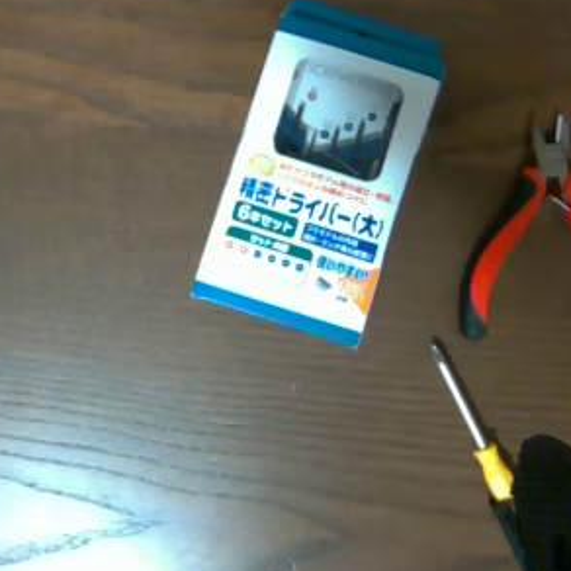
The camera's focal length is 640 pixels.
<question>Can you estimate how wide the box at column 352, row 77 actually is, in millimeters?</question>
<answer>My estimate is 73 mm.</answer>
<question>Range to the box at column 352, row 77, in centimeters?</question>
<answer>About 27.6 cm from the camera.</answer>
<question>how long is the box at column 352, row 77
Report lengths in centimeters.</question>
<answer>14.2 cm end to end.</answer>
